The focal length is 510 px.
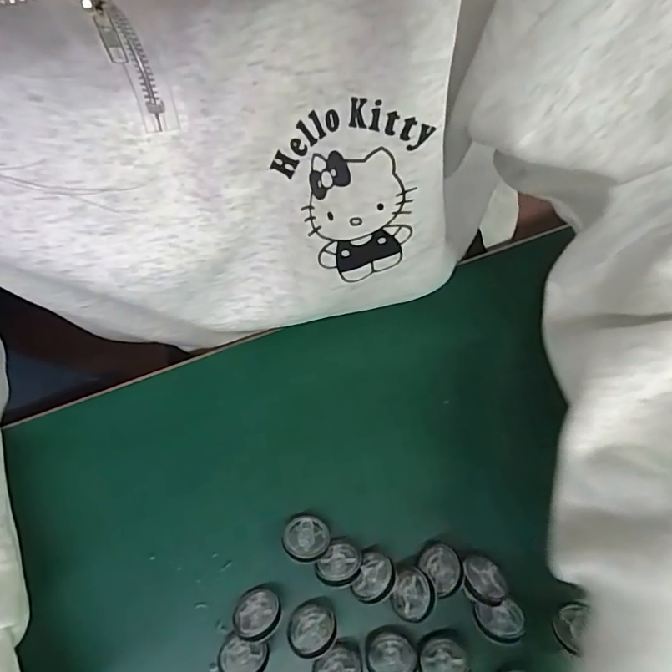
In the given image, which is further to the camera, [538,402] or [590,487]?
[538,402]

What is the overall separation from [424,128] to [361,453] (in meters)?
0.186

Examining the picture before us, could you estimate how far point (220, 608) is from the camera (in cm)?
26.7

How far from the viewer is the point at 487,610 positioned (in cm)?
25.6

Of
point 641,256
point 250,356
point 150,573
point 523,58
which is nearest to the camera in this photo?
point 523,58

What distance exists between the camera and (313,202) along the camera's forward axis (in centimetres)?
23.2

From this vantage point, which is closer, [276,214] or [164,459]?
[276,214]

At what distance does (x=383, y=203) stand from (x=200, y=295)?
0.109 metres

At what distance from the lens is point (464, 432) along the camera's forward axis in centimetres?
30.0

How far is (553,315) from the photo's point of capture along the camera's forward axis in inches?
11.42

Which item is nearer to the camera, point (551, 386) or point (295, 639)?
point (295, 639)

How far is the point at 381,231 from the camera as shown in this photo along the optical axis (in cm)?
23.5

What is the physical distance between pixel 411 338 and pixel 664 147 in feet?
0.547

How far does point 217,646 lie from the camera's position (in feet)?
0.861

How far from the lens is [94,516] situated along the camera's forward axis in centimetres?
27.8

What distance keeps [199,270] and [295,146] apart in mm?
76

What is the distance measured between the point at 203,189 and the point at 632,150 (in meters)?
0.178

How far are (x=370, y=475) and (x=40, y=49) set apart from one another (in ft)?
0.851

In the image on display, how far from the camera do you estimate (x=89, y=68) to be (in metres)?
0.210

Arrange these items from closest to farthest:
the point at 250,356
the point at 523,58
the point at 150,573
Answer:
the point at 523,58 → the point at 150,573 → the point at 250,356

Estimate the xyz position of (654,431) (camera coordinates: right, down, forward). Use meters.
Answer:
(0.122, 0.036, 0.197)

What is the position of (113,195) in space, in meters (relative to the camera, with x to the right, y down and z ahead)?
(-0.100, -0.063, 0.228)

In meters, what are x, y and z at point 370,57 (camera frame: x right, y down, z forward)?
(0.013, -0.103, 0.190)
